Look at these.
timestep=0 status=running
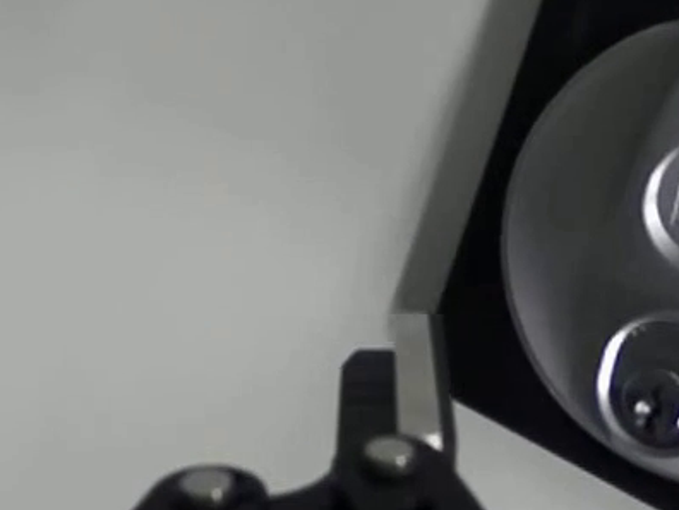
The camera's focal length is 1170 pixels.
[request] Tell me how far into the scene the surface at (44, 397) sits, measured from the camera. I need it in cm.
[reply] 27.9
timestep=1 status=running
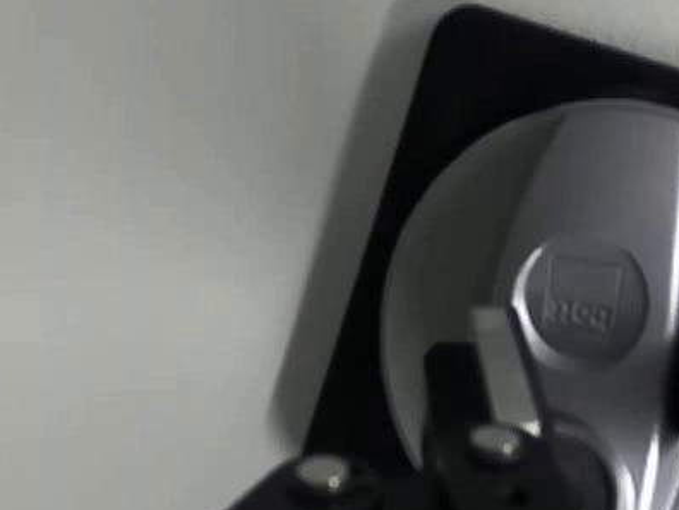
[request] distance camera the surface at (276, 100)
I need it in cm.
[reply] 21.2
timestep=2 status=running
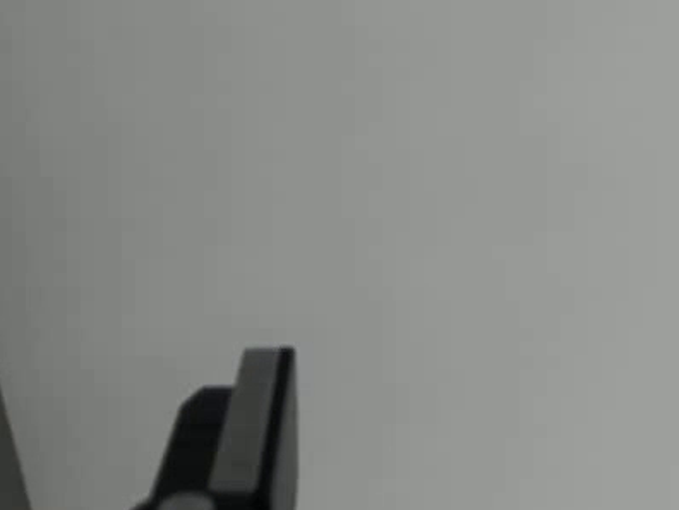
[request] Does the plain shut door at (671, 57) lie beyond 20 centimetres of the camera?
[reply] Yes.
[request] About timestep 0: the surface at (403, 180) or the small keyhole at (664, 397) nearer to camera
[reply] small keyhole at (664, 397)
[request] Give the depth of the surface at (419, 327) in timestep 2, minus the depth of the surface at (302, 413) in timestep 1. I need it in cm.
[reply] 15.5
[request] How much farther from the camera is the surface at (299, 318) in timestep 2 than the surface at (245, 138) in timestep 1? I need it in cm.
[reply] 15.4
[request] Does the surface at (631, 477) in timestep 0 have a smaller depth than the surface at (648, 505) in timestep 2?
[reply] Yes.
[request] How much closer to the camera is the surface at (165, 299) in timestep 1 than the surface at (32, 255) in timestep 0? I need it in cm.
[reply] 5.3
